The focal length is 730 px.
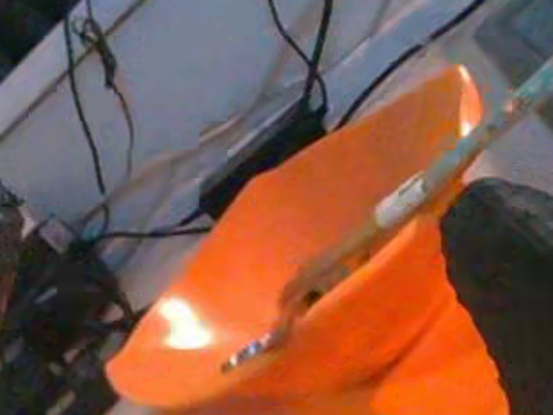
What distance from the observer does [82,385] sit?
51.3 cm

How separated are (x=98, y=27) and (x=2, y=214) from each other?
1.950 ft

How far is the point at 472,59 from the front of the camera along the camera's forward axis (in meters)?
0.538

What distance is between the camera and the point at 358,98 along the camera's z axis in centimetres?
65.1

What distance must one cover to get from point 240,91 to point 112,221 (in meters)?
0.200

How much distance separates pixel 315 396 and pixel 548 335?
0.234 m

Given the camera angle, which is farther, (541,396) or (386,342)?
(386,342)

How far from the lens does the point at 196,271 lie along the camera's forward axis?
40.1cm

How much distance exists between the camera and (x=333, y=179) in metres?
0.390

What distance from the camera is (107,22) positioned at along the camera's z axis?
2.133 feet

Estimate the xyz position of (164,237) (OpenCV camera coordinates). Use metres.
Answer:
(-0.113, 0.031, 0.722)

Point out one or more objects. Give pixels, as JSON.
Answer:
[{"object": "bowl", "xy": [349, 269]}]

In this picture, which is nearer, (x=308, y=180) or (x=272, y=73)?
(x=308, y=180)

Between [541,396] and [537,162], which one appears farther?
[537,162]

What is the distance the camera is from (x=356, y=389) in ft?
0.975

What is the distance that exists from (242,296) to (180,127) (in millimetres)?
340

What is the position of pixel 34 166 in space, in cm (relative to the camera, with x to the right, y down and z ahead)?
(-25.5, -4.2, 73.7)

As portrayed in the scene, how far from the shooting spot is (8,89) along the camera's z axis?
68.9 centimetres
